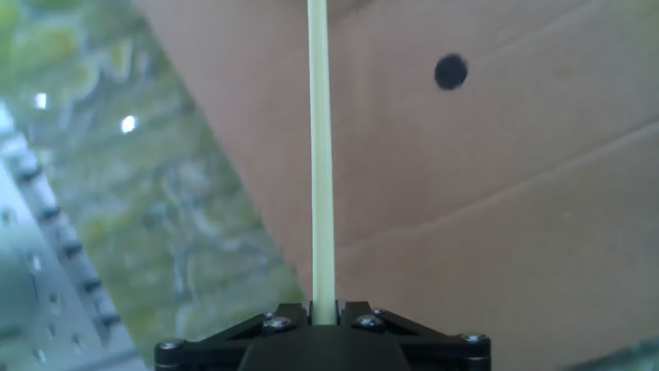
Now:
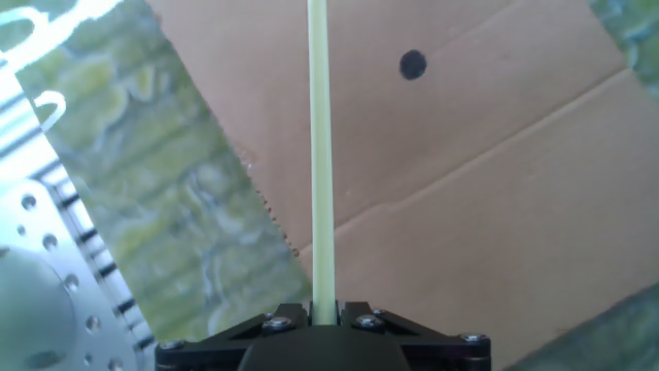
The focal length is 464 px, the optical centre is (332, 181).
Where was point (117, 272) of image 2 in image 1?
[85, 254]
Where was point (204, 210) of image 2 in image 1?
[181, 209]
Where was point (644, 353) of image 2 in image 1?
out of view
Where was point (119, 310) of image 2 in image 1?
[87, 288]
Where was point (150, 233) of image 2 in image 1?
[121, 223]
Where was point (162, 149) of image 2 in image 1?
[137, 139]
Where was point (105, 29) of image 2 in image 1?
out of view
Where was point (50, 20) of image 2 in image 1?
out of view
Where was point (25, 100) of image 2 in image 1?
out of view
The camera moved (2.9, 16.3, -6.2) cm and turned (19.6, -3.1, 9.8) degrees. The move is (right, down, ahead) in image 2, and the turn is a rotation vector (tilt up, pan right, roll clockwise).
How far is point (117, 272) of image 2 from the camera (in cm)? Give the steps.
In image 1: (85, 254)
Lens distortion: small
With the camera's turn undone = (85, 254) rotated by (-19.6, 3.1, -9.8) degrees = (117, 474)
Shift in y = 474 - 272 = 202 px
Pixels from centre = 474 - 181 = 293 px
Depth = (focal length * move down - pixels from centre * move ahead) / shift = (464 * 16.3 - 293 * (-6.2)) / 202 = (7563.2 - (-1816.6)) / 202 = 9379.8 / 202 = 46.4 cm
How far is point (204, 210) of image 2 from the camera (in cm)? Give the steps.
In image 1: (181, 209)
Lens distortion: small
With the camera's turn undone = (181, 209) rotated by (-19.6, 3.1, -9.8) degrees = (217, 402)
Shift in y = 402 - 210 = 192 px
Pixels from centre = 402 - 181 = 221 px
Depth = (focal length * move down - pixels from centre * move ahead) / shift = (464 * 16.3 - 221 * (-6.2)) / 192 = (7563.2 - (-1370.2)) / 192 = 8933.4 / 192 = 46.5 cm
